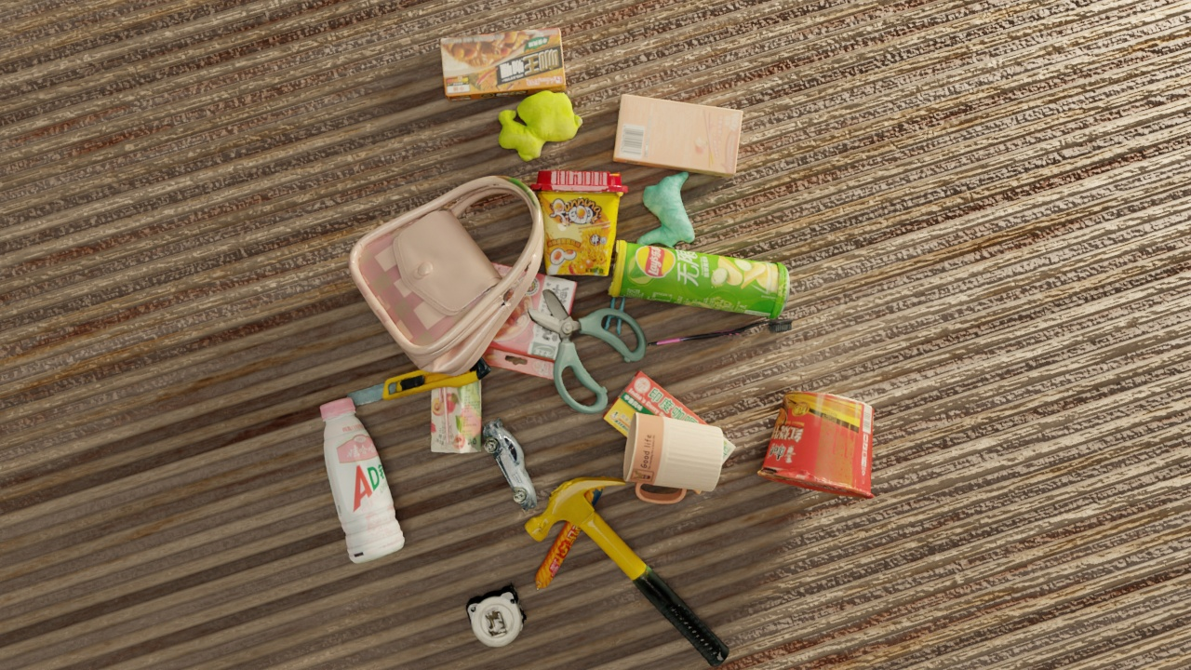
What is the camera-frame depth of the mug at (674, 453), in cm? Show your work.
Edges: (623, 459), (724, 459)
True span parallel to the image plane ≈ 12.1 cm
Apparent span = 724 - 623 = 101 px
Focal length ≈ 850 px
Distance from the camera = focal length * true span / apparent span = 850 * 12.1 / 101 = 101.8 cm
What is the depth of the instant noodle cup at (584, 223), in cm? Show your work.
Edges: (578, 170), (578, 276)
True span parallel to the image plane ≈ 12.9 cm
Apparent span = 276 - 170 = 106 px
Distance from the camera = focal length * true span / apparent span = 850 * 12.9 / 106 = 103.4 cm
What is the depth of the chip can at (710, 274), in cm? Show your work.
Edges: (613, 267), (788, 293)
True span parallel to the image plane ≈ 22.2 cm
Apparent span = sqrt((788 - 613)^2 + (293 - 267)^2) = 177 px
Distance from the camera = focal length * true span / apparent span = 850 * 22.2 / 177 = 106.6 cm
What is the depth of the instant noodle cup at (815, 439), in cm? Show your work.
Edges: (759, 470), (872, 469)
True span parallel to the image plane ≈ 13.7 cm
Apparent span = sqrt((872 - 759)^2 + (470 - 469)^2) = 113 px
Distance from the camera = focal length * true span / apparent span = 850 * 13.7 / 113 = 103.1 cm
